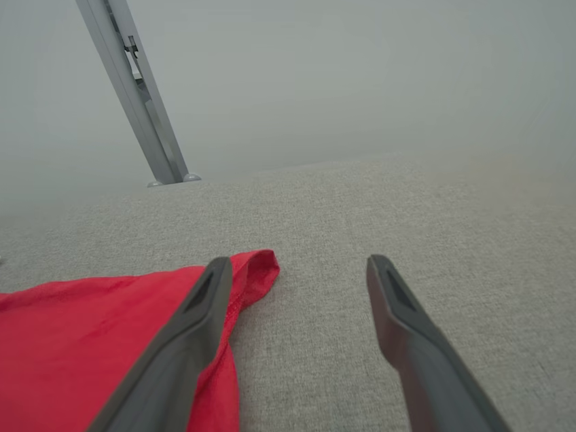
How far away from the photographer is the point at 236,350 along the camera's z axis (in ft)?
0.628

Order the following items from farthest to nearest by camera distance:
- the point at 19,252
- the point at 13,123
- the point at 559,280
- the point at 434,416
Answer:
1. the point at 13,123
2. the point at 19,252
3. the point at 559,280
4. the point at 434,416

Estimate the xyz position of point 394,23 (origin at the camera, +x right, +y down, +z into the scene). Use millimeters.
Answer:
(171, -309, 551)

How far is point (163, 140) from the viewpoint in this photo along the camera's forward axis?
2.207 ft

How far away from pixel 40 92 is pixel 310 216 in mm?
594

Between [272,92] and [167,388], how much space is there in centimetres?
60.9

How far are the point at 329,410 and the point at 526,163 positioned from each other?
0.329 meters

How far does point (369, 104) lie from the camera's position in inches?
24.63

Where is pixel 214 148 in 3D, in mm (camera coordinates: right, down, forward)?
(-147, -134, 682)

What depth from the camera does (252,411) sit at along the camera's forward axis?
164 mm

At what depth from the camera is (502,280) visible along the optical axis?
0.214 m

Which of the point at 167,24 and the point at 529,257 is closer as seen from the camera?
the point at 529,257

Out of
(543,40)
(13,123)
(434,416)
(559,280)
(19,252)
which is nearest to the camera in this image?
(434,416)

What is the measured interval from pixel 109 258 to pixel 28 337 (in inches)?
3.27

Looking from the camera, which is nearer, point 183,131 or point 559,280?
point 559,280

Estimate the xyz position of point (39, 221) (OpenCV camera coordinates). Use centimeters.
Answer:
(-27.8, 0.6, 37.6)

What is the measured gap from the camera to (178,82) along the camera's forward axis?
611 millimetres

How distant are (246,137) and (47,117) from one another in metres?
0.367

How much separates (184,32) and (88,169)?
33.8 cm

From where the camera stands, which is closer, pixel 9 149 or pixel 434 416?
pixel 434 416

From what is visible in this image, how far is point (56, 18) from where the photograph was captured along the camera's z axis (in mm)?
543

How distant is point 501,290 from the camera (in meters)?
0.207

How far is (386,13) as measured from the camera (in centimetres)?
54.3
